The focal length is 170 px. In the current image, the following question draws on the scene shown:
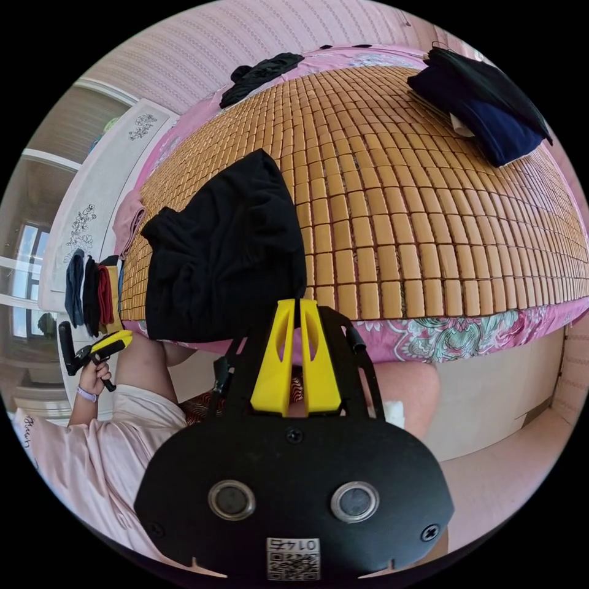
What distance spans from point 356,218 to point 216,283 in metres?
0.21

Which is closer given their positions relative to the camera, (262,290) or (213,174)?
(262,290)

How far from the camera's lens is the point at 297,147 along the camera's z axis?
237 millimetres

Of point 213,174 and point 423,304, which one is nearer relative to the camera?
point 423,304

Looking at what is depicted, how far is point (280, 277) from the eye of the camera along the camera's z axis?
0.682 feet

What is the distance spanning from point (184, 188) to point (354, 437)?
1.948 ft

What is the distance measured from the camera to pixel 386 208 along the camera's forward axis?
0.564 ft

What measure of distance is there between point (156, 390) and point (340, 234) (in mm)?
545

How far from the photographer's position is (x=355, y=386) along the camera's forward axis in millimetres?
63

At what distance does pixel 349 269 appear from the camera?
18.5cm

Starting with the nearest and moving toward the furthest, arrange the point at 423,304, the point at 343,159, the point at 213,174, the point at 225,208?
the point at 423,304, the point at 343,159, the point at 225,208, the point at 213,174

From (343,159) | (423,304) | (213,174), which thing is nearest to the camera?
(423,304)

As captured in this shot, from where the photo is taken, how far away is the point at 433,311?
0.15 m

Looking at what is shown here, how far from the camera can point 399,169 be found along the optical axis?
16.6cm

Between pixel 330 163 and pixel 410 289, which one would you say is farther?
pixel 330 163

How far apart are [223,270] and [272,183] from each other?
151 millimetres

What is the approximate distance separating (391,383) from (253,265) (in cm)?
22.0

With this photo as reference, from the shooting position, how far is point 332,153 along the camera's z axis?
207mm

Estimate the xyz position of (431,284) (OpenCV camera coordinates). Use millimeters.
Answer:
(145, -16, 149)

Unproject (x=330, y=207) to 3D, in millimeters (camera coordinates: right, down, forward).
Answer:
(47, -121, 203)

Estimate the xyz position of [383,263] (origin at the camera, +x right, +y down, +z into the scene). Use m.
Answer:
(0.097, -0.040, 0.171)

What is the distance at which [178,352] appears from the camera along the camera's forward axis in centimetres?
55.7

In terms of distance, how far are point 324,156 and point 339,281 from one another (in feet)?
0.67
